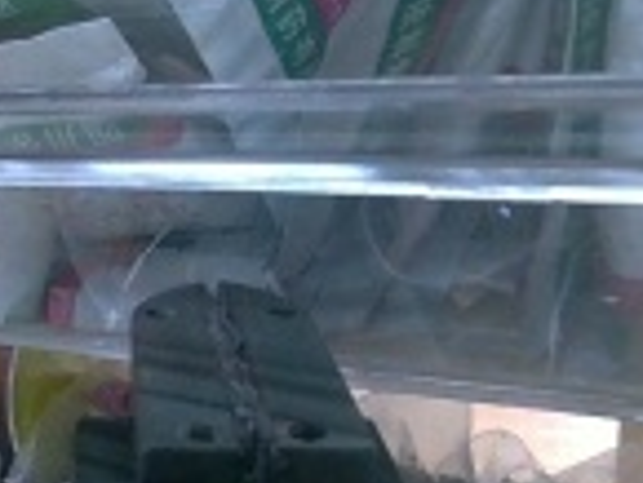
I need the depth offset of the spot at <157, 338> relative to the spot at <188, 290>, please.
About -0.9 inches.
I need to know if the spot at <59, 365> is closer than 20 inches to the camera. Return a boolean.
True
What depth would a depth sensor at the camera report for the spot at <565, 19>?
About 4.5 inches.
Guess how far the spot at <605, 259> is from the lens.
About 4.4 inches.
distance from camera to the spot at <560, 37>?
About 4.6 inches.
